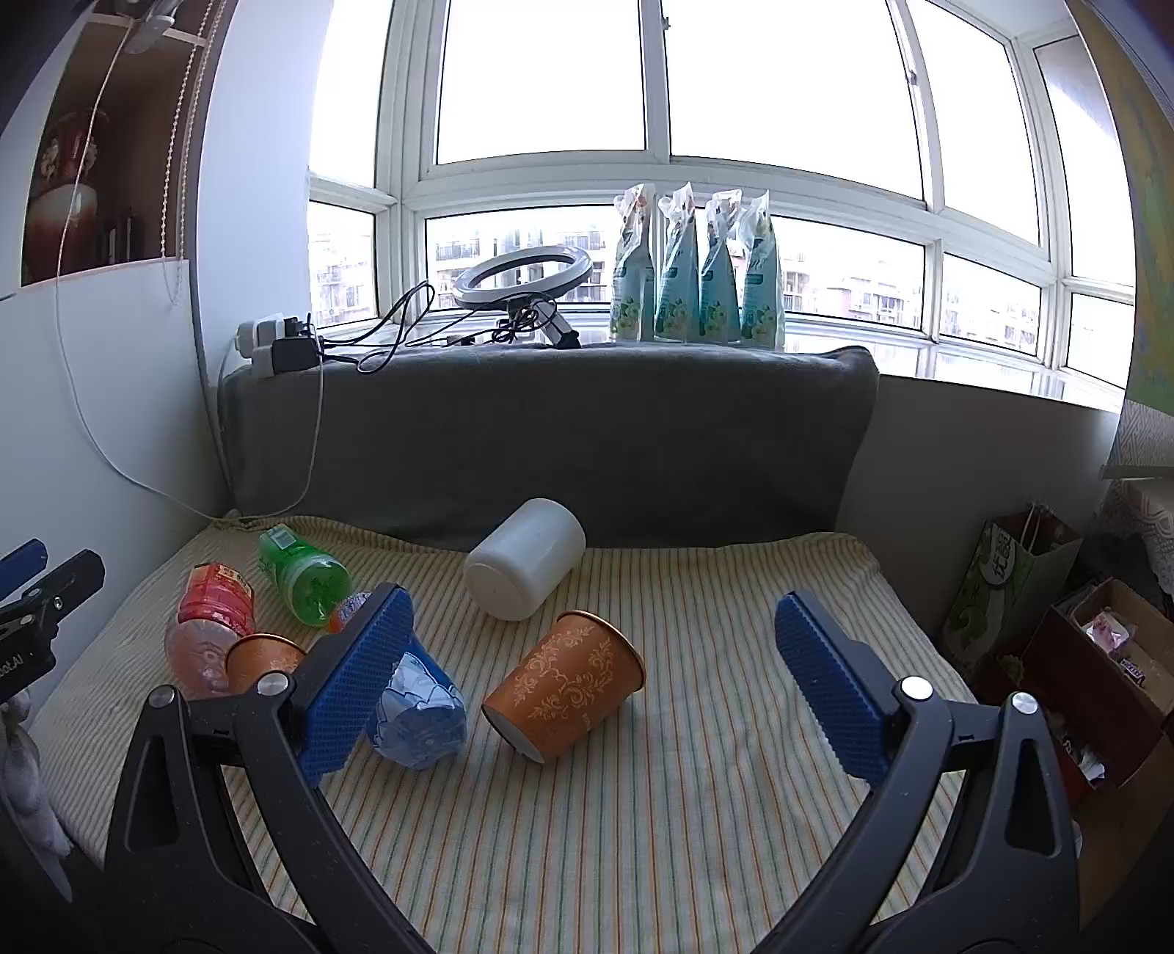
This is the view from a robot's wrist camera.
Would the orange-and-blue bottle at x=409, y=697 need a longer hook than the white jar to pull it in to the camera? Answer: No.
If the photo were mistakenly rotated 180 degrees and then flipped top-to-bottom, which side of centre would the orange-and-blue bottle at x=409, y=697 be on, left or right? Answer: Right.
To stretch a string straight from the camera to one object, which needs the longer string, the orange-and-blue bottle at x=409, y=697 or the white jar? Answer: The white jar.
